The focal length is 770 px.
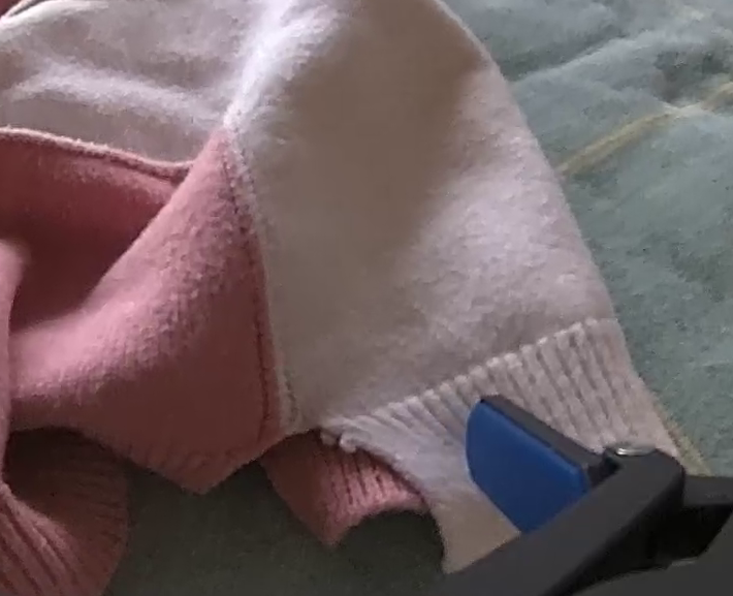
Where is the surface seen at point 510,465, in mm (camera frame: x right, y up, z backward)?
(24, -28, -124)

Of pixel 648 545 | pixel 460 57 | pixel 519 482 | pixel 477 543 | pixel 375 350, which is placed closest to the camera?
pixel 648 545

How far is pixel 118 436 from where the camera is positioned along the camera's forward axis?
152 mm

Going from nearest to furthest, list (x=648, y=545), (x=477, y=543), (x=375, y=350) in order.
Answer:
(x=648, y=545), (x=477, y=543), (x=375, y=350)

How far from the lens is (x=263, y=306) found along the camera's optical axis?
0.170m

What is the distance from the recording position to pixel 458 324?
0.177m

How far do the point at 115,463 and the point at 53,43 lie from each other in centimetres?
14.9

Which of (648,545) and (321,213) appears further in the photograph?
(321,213)

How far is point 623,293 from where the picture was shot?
0.683 ft

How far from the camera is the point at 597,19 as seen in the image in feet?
0.981

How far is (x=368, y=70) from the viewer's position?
8.17 inches

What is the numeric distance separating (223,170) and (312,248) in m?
0.030

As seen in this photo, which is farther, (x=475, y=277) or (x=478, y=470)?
(x=475, y=277)

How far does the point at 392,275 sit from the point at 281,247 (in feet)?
0.091

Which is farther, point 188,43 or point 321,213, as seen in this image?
point 188,43

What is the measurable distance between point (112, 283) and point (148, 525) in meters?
0.059

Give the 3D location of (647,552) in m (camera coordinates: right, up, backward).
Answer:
(0.037, -0.033, -0.091)

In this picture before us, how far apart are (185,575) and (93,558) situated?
0.021 meters

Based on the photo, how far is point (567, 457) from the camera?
0.359 ft

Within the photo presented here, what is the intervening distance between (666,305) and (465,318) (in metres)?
0.069

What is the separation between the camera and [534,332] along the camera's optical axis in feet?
0.571

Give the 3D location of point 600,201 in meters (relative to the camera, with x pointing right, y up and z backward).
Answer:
(0.073, 0.028, -0.230)

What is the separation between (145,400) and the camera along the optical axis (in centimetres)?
15.5
